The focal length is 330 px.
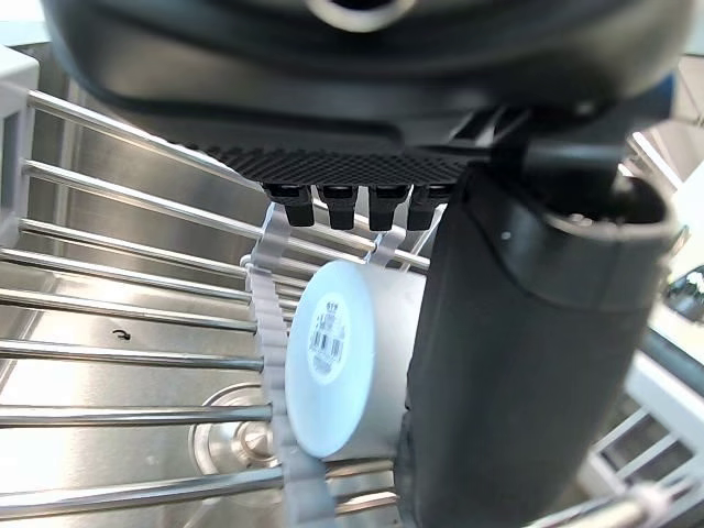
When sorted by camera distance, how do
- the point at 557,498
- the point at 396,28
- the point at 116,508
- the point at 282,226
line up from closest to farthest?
the point at 396,28, the point at 557,498, the point at 116,508, the point at 282,226

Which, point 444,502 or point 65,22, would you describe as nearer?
point 65,22

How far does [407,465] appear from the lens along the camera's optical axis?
79mm

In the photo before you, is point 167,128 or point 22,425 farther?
point 22,425

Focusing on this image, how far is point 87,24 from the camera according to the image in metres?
0.039

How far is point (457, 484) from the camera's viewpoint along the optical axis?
0.208ft

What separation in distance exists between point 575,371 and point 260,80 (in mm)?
60

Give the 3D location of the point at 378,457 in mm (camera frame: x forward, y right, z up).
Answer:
(111, 4, -60)

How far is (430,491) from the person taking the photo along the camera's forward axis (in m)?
0.070

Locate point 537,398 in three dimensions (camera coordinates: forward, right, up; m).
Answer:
(0.050, 0.026, -0.018)

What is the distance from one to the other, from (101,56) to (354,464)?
0.127 metres

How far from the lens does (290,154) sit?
6.7 cm

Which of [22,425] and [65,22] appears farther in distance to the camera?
[22,425]

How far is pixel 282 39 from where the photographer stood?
1.54 inches

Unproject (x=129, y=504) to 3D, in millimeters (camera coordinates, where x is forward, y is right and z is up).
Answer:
(92, -68, -65)

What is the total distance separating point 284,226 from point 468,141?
0.580 feet

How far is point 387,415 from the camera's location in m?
0.101

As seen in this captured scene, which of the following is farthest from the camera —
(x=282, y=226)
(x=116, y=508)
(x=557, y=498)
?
(x=282, y=226)

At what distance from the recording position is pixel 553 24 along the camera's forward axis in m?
0.037

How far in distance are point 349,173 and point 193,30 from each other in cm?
4.2

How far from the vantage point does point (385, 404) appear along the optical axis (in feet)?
0.329

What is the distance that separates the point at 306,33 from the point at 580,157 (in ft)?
0.127
